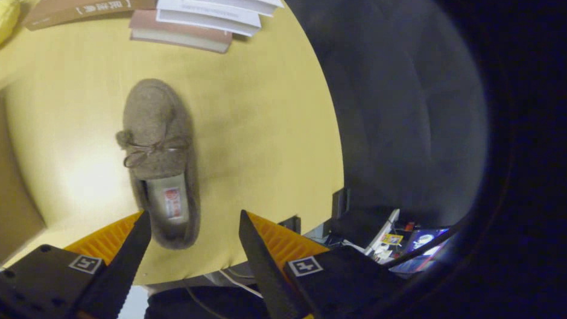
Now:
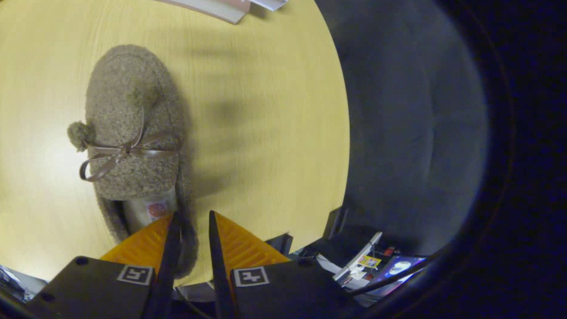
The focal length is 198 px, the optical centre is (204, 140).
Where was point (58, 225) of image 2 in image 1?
hidden
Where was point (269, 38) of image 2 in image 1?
[253, 57]
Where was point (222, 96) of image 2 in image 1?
[223, 113]
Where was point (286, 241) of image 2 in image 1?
[295, 222]
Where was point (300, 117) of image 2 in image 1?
[288, 119]
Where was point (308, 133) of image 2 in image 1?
[297, 130]
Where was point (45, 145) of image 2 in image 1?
[95, 166]
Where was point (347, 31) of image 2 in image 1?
[328, 26]
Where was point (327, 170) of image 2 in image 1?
[321, 159]
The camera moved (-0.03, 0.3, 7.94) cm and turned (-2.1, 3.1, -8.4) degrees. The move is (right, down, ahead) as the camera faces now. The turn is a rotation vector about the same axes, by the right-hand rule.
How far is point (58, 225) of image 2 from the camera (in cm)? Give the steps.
Match in image 1: hidden, so can't triangulate
Depth ≈ 16.7 cm
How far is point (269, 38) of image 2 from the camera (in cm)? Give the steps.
Match in image 1: (253, 57)
Lens distortion: too large to triangulate
Depth ≈ 25.4 cm
